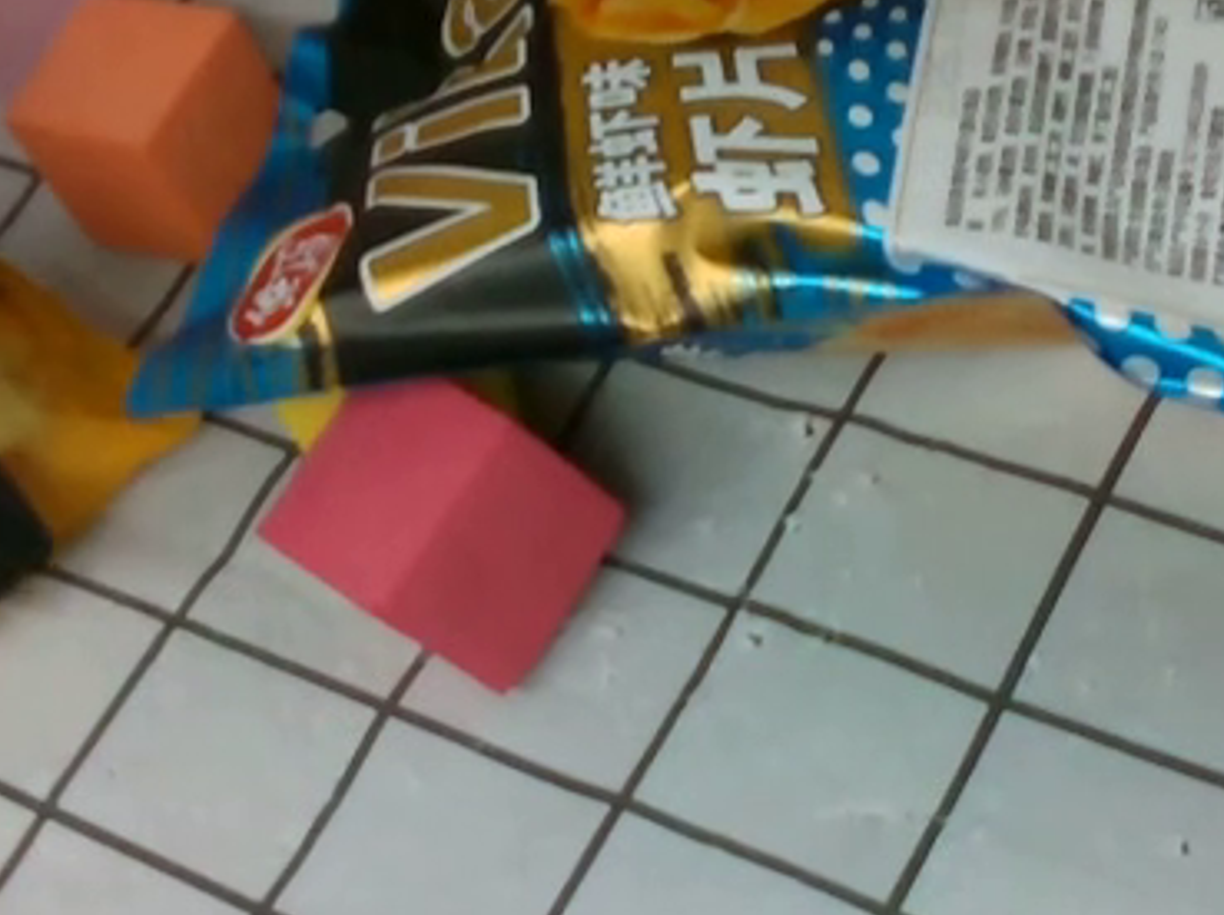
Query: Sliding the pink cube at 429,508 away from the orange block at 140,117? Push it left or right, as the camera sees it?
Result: right
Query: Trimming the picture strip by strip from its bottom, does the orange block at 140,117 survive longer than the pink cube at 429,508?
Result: yes
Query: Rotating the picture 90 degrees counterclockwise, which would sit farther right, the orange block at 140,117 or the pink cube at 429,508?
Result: the pink cube
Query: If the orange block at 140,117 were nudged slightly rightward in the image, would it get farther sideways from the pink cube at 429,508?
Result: no
